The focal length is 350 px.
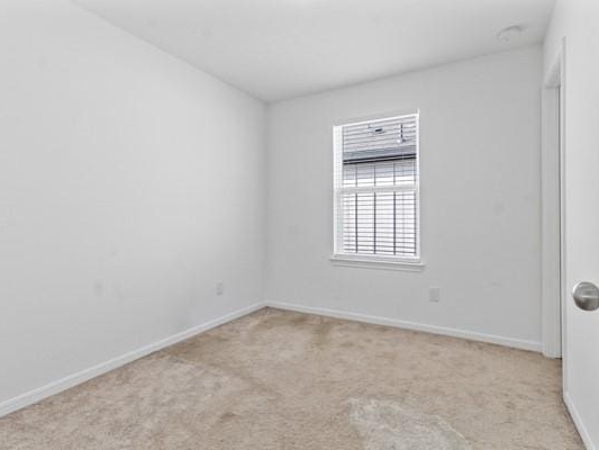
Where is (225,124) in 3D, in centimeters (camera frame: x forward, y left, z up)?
(348, 73, 99)

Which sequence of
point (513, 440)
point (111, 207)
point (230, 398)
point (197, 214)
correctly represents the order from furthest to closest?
point (197, 214), point (111, 207), point (230, 398), point (513, 440)

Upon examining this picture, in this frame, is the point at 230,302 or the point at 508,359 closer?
the point at 508,359

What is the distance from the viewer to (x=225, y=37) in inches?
105

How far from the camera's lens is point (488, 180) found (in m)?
2.87

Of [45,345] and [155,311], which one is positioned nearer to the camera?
[45,345]

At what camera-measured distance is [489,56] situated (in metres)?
2.85

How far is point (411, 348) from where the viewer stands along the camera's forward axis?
2.76 metres

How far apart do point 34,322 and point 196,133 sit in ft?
6.09

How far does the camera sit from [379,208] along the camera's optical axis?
3518 millimetres

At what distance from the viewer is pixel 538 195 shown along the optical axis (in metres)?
2.69

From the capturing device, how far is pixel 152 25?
2487 mm

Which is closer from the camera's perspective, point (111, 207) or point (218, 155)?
point (111, 207)

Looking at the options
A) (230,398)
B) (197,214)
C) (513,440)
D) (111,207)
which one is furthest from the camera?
(197,214)

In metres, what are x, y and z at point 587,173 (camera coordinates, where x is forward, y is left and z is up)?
(1.55, -1.30, 0.23)

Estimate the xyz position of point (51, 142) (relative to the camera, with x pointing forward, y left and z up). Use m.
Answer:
(2.15, 1.50, 0.50)

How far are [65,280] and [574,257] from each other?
9.52 ft

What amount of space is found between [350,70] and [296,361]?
2530mm

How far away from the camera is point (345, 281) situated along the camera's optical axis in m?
3.59

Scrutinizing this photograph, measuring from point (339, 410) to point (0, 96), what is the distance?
2.50 m

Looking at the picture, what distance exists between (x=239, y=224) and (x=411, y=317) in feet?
6.36

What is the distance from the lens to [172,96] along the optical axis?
293 cm

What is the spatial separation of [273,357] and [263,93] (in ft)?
8.70
